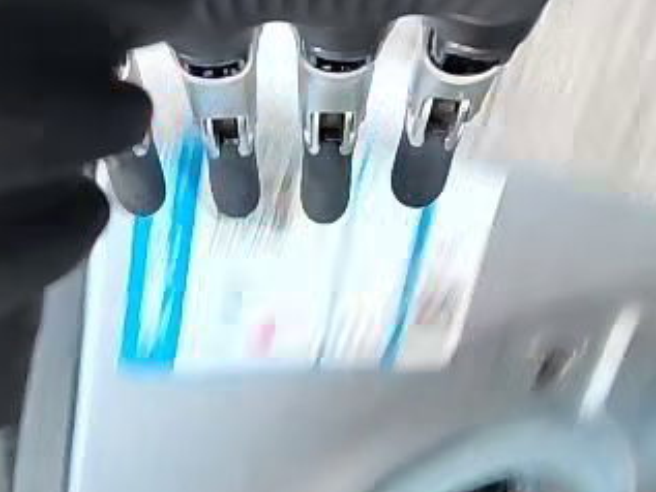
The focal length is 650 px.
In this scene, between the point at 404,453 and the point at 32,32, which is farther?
the point at 404,453

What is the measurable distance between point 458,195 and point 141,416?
0.141m

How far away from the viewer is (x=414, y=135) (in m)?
0.154

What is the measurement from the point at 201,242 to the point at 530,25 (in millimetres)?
120

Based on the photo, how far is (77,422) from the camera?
0.622 ft

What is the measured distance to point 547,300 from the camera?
296mm

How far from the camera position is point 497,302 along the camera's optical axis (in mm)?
279

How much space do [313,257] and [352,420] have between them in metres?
0.072

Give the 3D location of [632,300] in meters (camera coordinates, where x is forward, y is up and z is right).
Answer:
(0.335, -0.028, 0.149)

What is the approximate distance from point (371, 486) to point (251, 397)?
3.13 inches

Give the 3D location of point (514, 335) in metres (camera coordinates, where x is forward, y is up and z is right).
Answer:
(0.289, -0.040, 0.081)

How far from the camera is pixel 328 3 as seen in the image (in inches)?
3.31

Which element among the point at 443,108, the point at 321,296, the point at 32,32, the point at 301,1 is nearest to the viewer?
the point at 32,32

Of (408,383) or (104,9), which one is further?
(408,383)

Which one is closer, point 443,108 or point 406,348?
point 443,108

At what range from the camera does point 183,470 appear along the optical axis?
0.214m

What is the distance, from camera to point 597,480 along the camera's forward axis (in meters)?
0.366

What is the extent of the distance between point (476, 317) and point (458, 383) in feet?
0.097

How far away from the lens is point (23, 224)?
0.185ft

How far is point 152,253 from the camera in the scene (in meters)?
0.191

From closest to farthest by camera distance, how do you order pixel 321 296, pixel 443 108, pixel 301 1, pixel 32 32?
pixel 32 32 → pixel 301 1 → pixel 443 108 → pixel 321 296

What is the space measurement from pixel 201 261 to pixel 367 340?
76 millimetres

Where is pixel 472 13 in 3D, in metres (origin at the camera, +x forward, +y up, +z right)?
(0.092, 0.029, 0.018)
